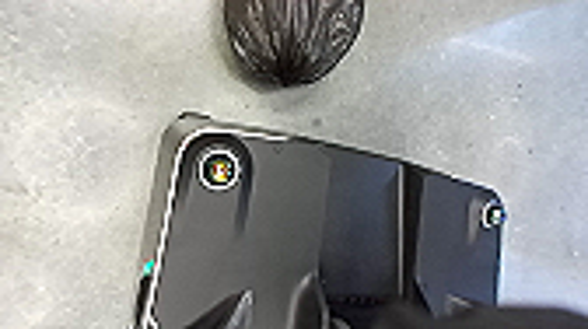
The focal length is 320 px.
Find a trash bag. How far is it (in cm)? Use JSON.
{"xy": [288, 40], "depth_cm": 56.5}
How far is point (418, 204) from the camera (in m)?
0.576
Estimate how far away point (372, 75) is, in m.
0.859
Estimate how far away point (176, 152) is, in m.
0.409
